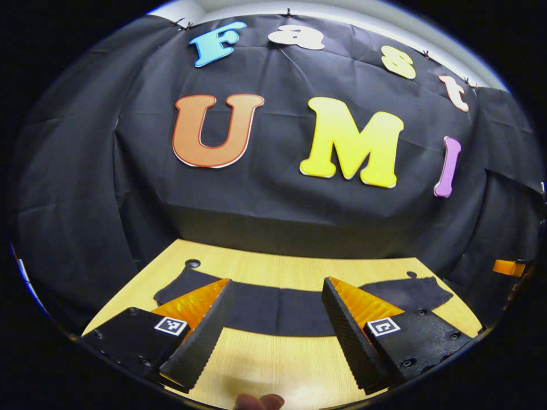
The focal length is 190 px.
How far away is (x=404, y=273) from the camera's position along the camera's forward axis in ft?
1.798

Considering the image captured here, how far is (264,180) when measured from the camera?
1.840ft

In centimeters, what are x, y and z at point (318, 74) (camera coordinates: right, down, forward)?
(14.0, -49.4, 44.6)

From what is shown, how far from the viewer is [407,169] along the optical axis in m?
0.508

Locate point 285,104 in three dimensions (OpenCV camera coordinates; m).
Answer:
(0.034, -0.362, 0.496)

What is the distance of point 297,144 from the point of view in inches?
20.72

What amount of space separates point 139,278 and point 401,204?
2.989ft

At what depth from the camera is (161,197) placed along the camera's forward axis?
1.904ft

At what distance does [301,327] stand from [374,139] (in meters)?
0.642

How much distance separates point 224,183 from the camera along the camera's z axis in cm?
56.6

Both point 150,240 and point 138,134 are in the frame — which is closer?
point 138,134

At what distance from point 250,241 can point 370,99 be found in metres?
0.716

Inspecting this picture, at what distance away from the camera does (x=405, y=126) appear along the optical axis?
0.461 metres

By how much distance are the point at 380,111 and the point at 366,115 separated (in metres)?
0.064

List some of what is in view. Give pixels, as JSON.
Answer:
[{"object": "wooden table", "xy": [268, 359]}]

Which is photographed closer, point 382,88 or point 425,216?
point 382,88

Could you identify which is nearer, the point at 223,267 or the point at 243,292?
the point at 243,292

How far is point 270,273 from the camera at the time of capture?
545mm
